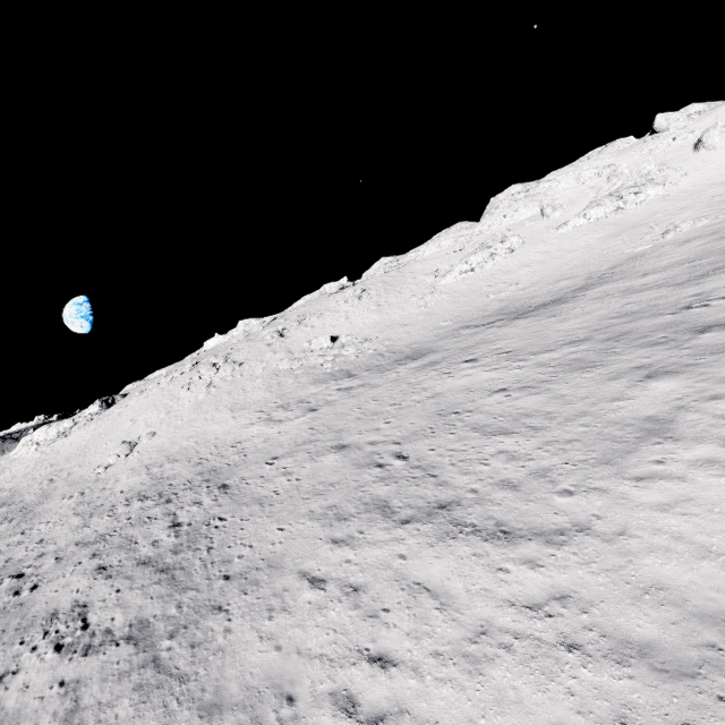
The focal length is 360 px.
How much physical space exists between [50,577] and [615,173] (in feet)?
220

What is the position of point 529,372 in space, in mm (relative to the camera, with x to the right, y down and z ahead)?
(8383, 483, 18188)

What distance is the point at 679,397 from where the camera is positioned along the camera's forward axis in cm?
1214

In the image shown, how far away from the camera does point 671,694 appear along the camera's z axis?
5965mm

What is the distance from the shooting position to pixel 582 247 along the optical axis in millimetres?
39906

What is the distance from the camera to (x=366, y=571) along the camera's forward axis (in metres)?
10.6

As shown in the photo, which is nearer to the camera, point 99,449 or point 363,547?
point 363,547

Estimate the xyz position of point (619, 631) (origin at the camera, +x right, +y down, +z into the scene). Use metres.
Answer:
(5.00, 5.24, 7.06)

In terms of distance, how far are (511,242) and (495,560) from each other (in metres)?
44.9

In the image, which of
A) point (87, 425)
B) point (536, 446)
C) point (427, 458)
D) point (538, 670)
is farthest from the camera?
point (87, 425)

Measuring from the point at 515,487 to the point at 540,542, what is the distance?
221cm

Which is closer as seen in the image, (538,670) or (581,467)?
(538,670)

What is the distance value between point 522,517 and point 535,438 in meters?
3.78

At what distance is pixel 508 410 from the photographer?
15.8m

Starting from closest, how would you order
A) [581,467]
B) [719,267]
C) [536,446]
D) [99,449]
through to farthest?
[581,467] → [536,446] → [719,267] → [99,449]

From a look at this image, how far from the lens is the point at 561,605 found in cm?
786

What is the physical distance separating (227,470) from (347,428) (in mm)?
7511

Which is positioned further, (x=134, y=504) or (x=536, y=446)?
(x=134, y=504)

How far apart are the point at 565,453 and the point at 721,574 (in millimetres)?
4944

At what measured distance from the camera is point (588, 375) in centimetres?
1567

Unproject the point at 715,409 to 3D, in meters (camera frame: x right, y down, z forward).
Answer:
(10.70, 1.43, 10.99)

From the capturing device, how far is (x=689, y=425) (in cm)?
1091

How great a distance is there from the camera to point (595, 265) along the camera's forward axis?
3456 centimetres
